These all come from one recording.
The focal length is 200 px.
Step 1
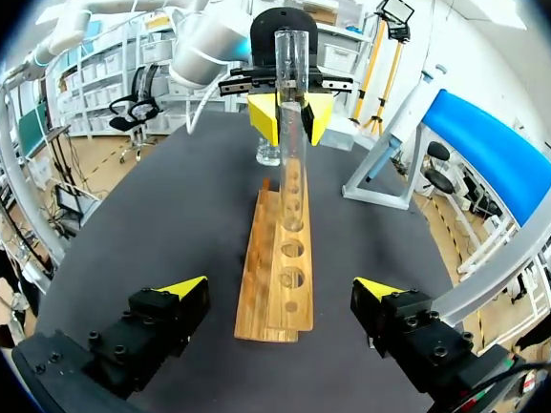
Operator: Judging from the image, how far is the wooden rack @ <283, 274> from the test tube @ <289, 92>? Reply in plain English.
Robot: Straight-line distance, the wooden rack @ <283, 274> to the test tube @ <289, 92>: 13.8 centimetres.
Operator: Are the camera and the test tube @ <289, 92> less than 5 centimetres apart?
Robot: no
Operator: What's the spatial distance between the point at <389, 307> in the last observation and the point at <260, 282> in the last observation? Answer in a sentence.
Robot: The point at <389, 307> in the last observation and the point at <260, 282> in the last observation sit about 18.2 centimetres from each other.
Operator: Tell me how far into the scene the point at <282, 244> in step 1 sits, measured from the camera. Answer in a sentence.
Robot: From where the picture was taken, the point at <282, 244> in step 1 is about 18.5 centimetres away.
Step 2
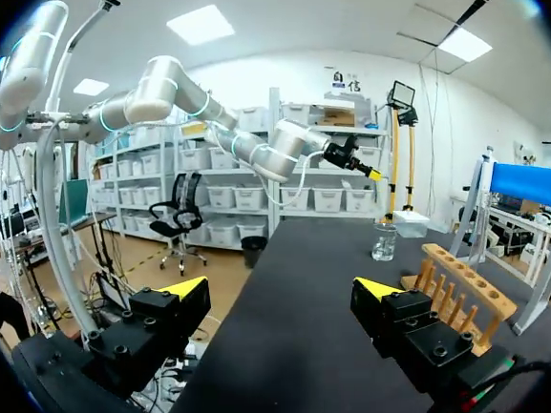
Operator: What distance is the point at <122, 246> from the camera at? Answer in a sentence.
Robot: Relative to the camera, the point at <122, 246> sits at a depth of 226.9 centimetres.
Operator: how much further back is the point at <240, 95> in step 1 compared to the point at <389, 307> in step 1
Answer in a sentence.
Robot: Relative to the camera, the point at <240, 95> in step 1 is deeper than the point at <389, 307> in step 1 by 162.8 centimetres.
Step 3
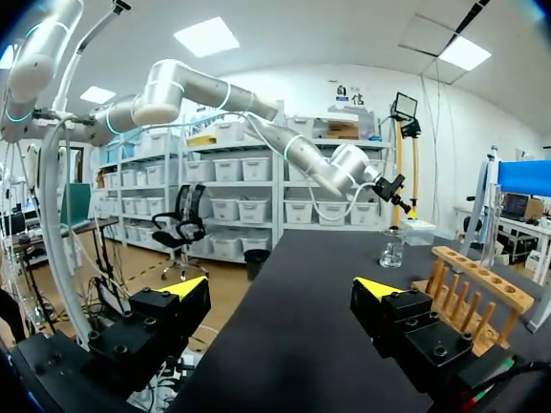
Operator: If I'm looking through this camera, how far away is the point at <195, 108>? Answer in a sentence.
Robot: In this image, the depth of the point at <195, 108> is roughly 261.4 centimetres.
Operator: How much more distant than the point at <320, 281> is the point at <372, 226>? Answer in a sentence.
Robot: Along the optical axis, the point at <372, 226> lies beyond the point at <320, 281> by 146.0 centimetres.
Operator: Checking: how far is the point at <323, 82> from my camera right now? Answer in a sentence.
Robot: In camera coordinates, the point at <323, 82> has a depth of 222.6 centimetres.
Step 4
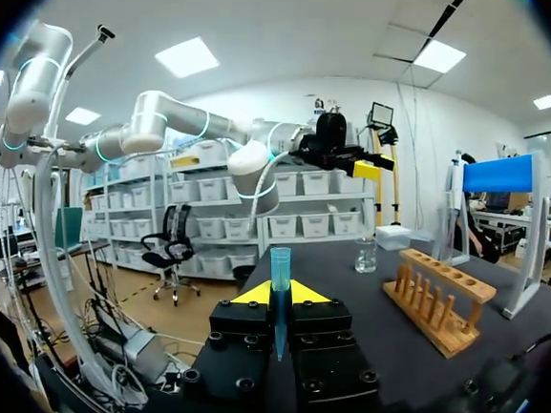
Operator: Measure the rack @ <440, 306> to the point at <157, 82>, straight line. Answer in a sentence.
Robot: The 3D distance between the rack @ <440, 306> and the point at <157, 82> comes to 327.5 centimetres.
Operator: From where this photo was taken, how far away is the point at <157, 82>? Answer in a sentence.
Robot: The distance between the lens and the point at <157, 82> is 205.5 centimetres.
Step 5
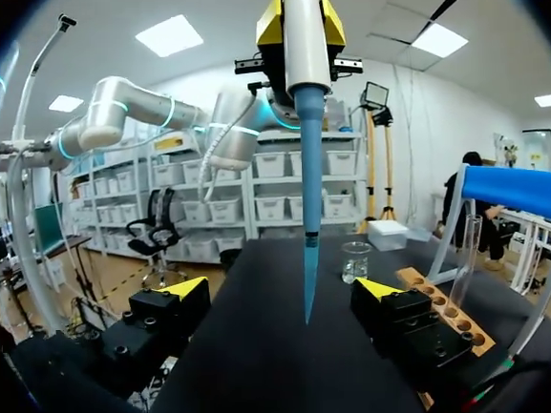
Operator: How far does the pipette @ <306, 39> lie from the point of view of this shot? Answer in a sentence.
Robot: Along the camera's viewing axis, the pipette @ <306, 39> is 8.2 centimetres out.
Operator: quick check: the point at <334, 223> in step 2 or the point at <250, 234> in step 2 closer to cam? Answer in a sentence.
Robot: Checking the point at <334, 223> in step 2 against the point at <250, 234> in step 2, the one with less depth is the point at <334, 223> in step 2.
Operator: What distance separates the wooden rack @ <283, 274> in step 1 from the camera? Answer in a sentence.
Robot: The wooden rack @ <283, 274> in step 1 lies at roughly 16.3 centimetres from the camera.
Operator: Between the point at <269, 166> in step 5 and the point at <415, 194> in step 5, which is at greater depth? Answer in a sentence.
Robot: Checking the point at <269, 166> in step 5 against the point at <415, 194> in step 5, the farther from the camera turns out to be the point at <415, 194> in step 5.
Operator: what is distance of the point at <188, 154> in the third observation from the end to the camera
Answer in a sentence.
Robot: From where the picture was taken, the point at <188, 154> in the third observation from the end is about 255.2 centimetres away.
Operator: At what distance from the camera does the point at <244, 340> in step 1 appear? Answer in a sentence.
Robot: The camera depth at the point at <244, 340> in step 1 is 18.4 centimetres.
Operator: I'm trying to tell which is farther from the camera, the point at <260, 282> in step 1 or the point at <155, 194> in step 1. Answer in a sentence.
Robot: Of the two, the point at <260, 282> in step 1 and the point at <155, 194> in step 1, the farther is the point at <155, 194> in step 1.
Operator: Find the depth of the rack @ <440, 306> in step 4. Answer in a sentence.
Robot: Judging by eye, the rack @ <440, 306> in step 4 is 21.8 centimetres from the camera.
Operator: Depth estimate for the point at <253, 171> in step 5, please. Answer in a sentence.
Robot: The camera sees the point at <253, 171> in step 5 at a depth of 196.0 centimetres.
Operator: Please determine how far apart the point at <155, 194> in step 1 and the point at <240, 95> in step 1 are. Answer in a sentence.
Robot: From the point at <155, 194> in step 1 to the point at <240, 95> in step 1 it is 170.6 centimetres.
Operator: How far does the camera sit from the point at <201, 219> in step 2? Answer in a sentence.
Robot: From the lens, the point at <201, 219> in step 2 is about 195.0 centimetres away.
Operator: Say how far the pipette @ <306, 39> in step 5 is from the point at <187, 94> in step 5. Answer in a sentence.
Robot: The pipette @ <306, 39> in step 5 and the point at <187, 94> in step 5 sit about 293.4 centimetres from each other.
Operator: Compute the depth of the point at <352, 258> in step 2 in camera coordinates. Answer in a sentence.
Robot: The range from the camera to the point at <352, 258> in step 2 is 46.6 centimetres.
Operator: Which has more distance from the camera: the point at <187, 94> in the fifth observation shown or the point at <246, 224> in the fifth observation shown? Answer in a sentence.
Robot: Of the point at <246, 224> in the fifth observation shown and the point at <187, 94> in the fifth observation shown, the one with the larger depth is the point at <187, 94> in the fifth observation shown.
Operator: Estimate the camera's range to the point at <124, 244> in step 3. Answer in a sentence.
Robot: The estimated depth of the point at <124, 244> in step 3 from the camera is 259.8 centimetres.
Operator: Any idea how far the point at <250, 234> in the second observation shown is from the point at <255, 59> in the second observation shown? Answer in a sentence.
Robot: The segment joining the point at <250, 234> in the second observation shown and the point at <255, 59> in the second observation shown has a length of 231.7 centimetres.
